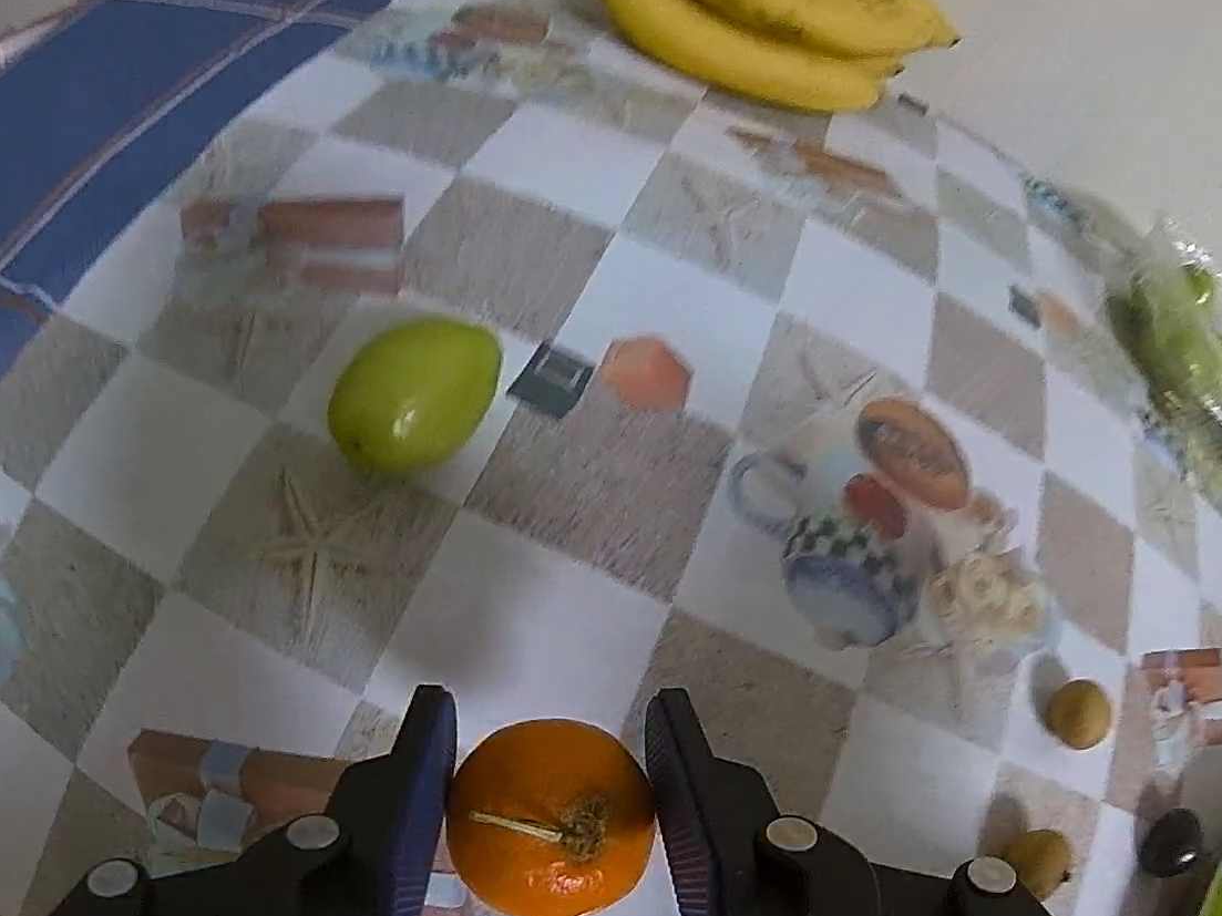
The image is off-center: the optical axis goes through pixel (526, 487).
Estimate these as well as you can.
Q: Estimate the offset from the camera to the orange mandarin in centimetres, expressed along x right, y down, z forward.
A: (0.1, 4.5, 9.7)
